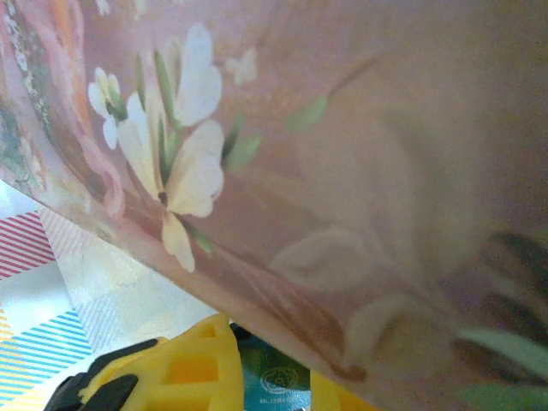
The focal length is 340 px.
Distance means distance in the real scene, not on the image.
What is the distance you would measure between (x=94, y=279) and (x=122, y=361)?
0.267 metres

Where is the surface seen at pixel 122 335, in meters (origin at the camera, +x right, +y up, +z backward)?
(-0.170, -0.148, -0.384)

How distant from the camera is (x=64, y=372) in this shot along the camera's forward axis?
21.65 inches

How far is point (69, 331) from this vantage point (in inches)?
22.11

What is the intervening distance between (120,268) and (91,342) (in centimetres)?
27.0

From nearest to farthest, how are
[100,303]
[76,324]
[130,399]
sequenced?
[130,399]
[100,303]
[76,324]

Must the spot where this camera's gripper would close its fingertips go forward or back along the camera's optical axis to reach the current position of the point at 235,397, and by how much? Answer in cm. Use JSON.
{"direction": "back", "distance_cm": 3.4}

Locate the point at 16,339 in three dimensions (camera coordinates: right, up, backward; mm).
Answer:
(-389, -204, -511)

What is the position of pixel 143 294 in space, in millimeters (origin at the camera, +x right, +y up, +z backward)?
(-113, -78, -300)

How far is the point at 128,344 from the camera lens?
0.379 meters

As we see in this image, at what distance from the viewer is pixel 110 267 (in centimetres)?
34.1

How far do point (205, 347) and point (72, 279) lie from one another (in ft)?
1.582

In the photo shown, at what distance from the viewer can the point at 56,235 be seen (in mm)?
450

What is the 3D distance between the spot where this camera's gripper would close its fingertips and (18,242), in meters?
0.589

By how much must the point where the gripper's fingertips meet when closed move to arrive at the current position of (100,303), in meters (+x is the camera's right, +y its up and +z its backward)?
(-0.207, -0.083, -0.313)

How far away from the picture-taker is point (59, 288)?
55.7cm

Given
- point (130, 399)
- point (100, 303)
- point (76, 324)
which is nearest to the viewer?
point (130, 399)

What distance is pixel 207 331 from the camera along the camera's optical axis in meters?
0.078

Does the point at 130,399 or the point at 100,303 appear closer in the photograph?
the point at 130,399

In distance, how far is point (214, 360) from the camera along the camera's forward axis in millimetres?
70

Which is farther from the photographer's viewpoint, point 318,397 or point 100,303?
point 100,303

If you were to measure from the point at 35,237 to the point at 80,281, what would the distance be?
0.559 ft

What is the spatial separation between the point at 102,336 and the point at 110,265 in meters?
0.175

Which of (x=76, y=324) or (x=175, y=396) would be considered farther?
(x=76, y=324)

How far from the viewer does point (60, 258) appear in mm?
479

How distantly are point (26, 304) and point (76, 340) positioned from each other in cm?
10.1
